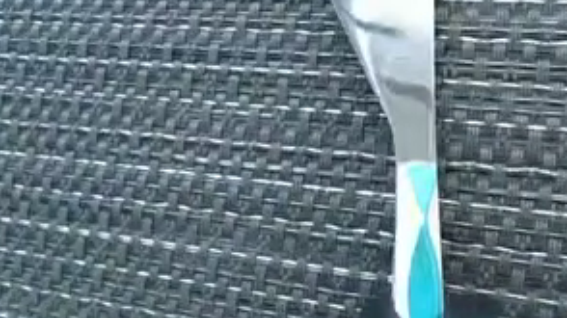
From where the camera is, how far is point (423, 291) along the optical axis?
10.3 cm

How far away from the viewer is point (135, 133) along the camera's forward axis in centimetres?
13.3

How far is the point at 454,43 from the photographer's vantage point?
0.360 ft

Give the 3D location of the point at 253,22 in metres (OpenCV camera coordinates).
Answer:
(-0.005, -0.026, 0.126)

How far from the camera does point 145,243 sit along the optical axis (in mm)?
129

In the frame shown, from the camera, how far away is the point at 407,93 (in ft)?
0.367

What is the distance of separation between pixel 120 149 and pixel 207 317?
0.128 feet

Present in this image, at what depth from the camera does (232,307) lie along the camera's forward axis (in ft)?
0.393

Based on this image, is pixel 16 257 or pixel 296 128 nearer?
pixel 296 128

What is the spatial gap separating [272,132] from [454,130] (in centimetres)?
3.4

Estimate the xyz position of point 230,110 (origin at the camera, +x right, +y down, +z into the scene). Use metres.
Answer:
(-0.010, -0.009, 0.126)

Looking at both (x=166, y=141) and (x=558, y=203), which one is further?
(x=166, y=141)

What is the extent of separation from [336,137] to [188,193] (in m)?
0.032

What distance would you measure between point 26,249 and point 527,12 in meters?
0.111

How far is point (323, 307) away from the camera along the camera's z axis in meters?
0.113

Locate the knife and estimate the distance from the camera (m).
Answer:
[396, 110], 0.112 m

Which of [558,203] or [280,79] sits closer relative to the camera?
[558,203]

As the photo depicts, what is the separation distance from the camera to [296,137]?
0.392 feet
